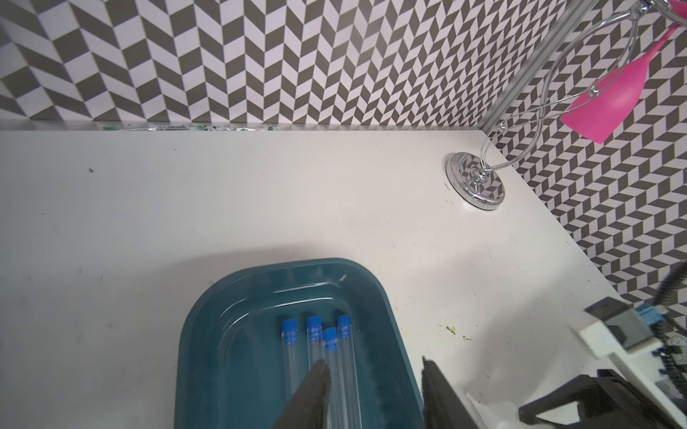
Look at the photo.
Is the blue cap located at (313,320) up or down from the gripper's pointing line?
down
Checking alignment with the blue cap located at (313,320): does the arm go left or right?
left
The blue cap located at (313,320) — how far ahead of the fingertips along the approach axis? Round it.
about 13cm
